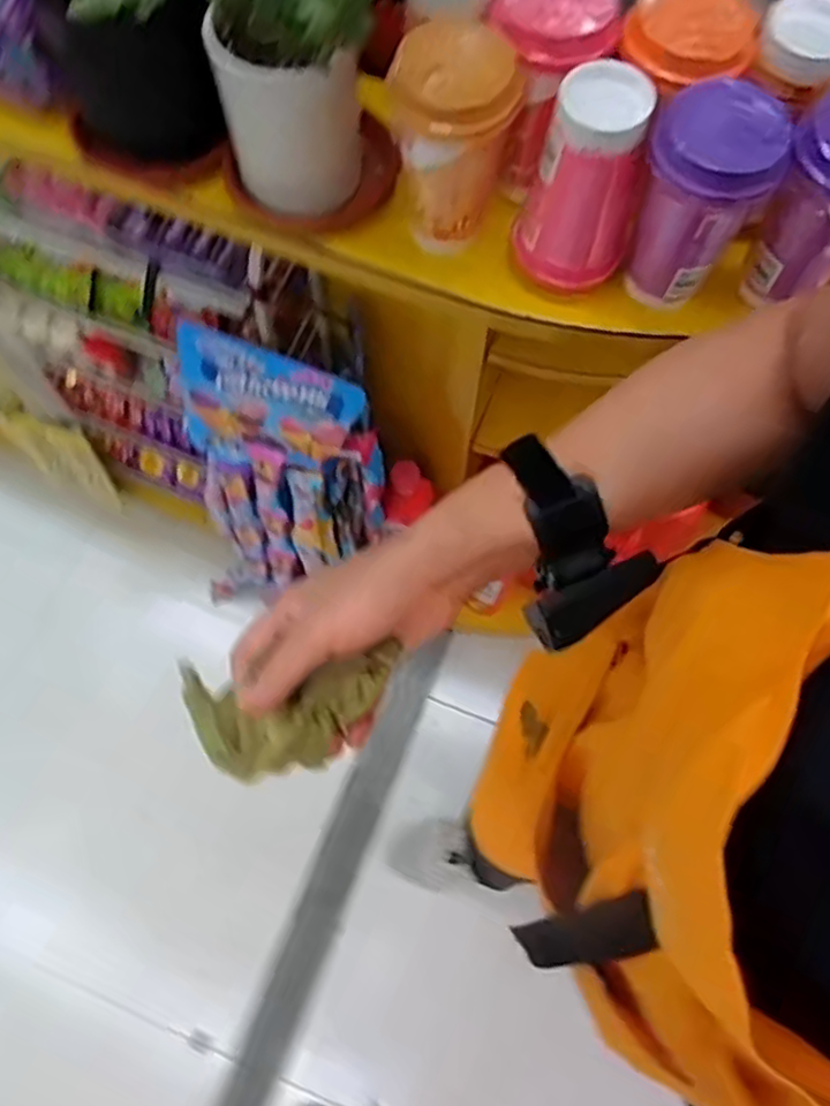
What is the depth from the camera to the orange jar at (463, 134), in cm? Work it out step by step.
Edge pixels: (489, 25), (417, 244)
True size across the view ≈ 15.6 cm
Size in pixels = √((489 - 417)² + (244 - 25)²) = 231 px
Focal length ≈ 780 px
Depth = focal length · true size / size in pixels = 780 · 15.6 / 231 = 52.7 cm
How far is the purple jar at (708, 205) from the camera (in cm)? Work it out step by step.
Edge pixels: (763, 90), (627, 292)
True size across the view ≈ 16.3 cm
Size in pixels = √((763 - 627)² + (292 - 90)²) = 244 px
Depth = focal length · true size / size in pixels = 780 · 16.3 / 244 = 52.1 cm
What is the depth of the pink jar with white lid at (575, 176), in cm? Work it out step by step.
Edge pixels: (626, 62), (553, 290)
True size across the view ≈ 15.8 cm
Size in pixels = √((626 - 553)² + (290 - 62)²) = 239 px
Depth = focal length · true size / size in pixels = 780 · 15.8 / 239 = 51.6 cm
